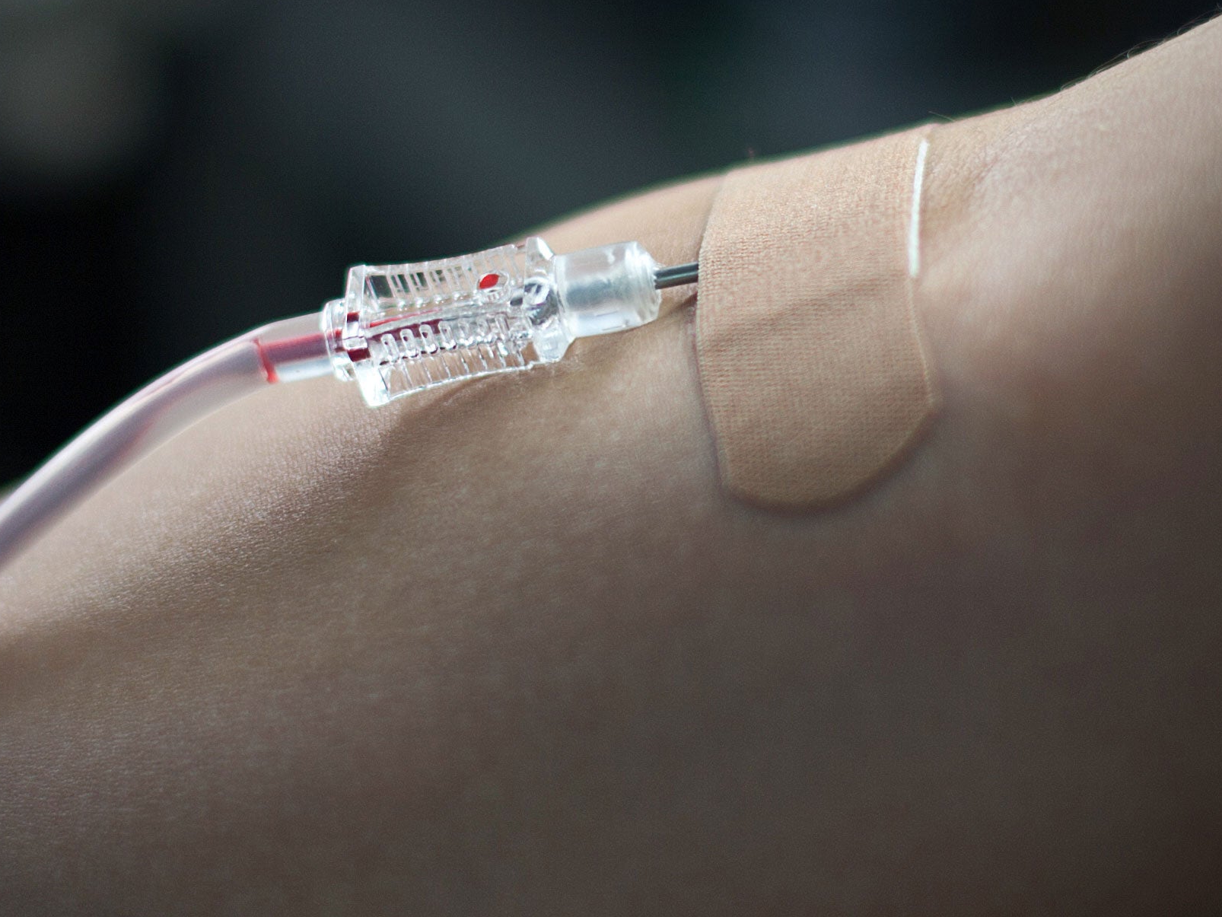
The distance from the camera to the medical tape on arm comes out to 0.17 meters.
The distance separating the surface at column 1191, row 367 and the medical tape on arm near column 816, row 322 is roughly 0.03 meters.
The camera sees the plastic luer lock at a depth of 0.18 meters.
